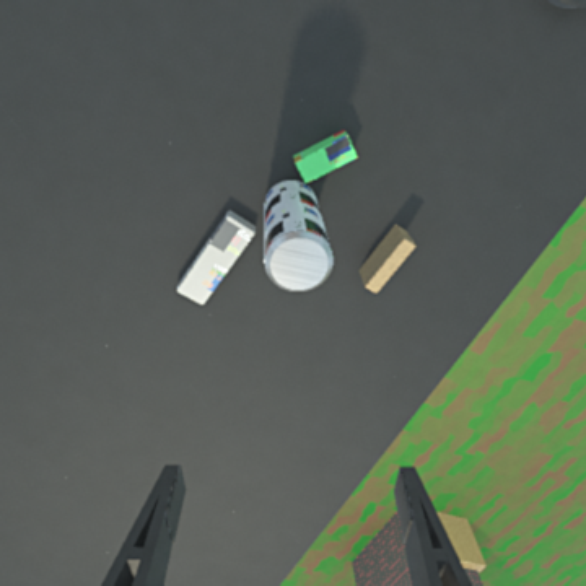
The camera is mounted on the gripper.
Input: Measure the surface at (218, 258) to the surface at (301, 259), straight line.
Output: 15.1 cm.
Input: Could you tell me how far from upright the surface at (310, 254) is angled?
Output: 90°.
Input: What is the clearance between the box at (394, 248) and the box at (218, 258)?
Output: 12.6 cm.
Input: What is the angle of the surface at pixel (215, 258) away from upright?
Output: 90°.
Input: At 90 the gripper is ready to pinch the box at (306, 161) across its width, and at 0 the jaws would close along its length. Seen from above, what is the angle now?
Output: 28°.
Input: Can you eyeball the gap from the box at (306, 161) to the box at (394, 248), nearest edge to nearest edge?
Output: 9.2 cm.
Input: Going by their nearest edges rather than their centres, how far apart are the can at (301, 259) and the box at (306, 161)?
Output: 0.5 cm.
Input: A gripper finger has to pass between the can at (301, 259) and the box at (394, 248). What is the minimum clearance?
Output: 8.0 cm.
